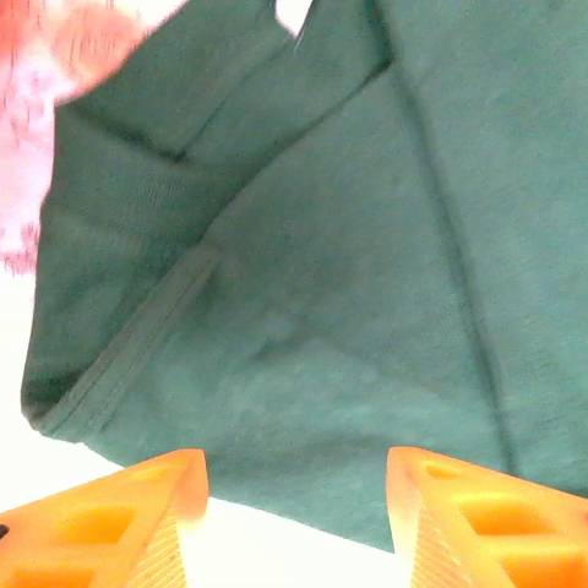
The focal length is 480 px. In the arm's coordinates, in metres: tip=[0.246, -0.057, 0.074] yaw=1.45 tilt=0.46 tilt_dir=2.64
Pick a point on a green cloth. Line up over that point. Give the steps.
Green cloth: at (353, 239)
Where the gripper would land: (260, 394)
Error right in the image ≈ 0.031 m
Error up in the image ≈ 0.050 m
Image right, in the arm's axes = (cos(yaw), sin(yaw)) = (cos(1.45), sin(1.45)) = (0.121, 0.993)
Image up, in the arm's axes = (-sin(yaw), cos(yaw)) = (-0.993, 0.121)
Move = error right × image right + error up × image up = 0.031 × (0.121, 0.993) + 0.050 × (-0.993, 0.121) = (-0.046, 0.037) m
New position = tip + move = (0.246, -0.057) + (-0.046, 0.037) = (0.200, -0.020) m
Distance to move = √((-0.046)² + 0.037²) = 0.059 m
Lined up before moving (within 0.02 m)? 0.059 ≥ 0.02, so no
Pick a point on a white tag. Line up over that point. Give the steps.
White tag: at (293, 18)
Where the gripper would land: (260, 394)
Error right in the image ≈ 0.011 m
Error up in the image ≈ 0.121 m
Image right, in the arm's axes = (cos(yaw), sin(yaw)) = (cos(1.45), sin(1.45)) = (0.121, 0.993)
Image up, in the arm's axes = (-sin(yaw), cos(yaw)) = (-0.993, 0.121)
Move = error right × image right + error up × image up = 0.011 × (0.121, 0.993) + 0.121 × (-0.993, 0.121) = (-0.119, 0.026) m
New position = tip + move = (0.246, -0.057) + (-0.119, 0.026) = (0.127, -0.031) m
Distance to move = √((-0.119)² + 0.026²) = 0.122 m
Lined up before moving (within 0.02 m)? 0.122 ≥ 0.02, so no
